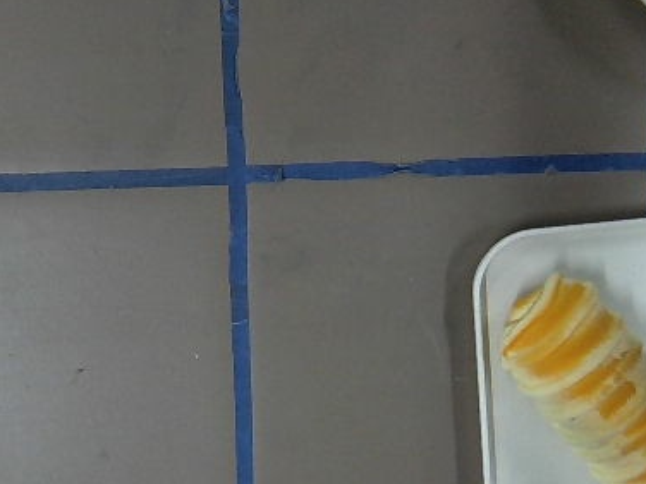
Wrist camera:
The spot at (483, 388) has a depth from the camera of 467 millimeters.
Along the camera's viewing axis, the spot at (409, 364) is 469 millimeters out.
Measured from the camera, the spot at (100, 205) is 438 millimeters away.
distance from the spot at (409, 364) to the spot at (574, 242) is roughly 115 millimeters
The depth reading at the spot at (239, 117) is 440 millimeters.
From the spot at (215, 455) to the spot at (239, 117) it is 197 millimeters.
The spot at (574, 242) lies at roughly 467 millimeters from the camera.
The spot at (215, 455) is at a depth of 463 millimeters.
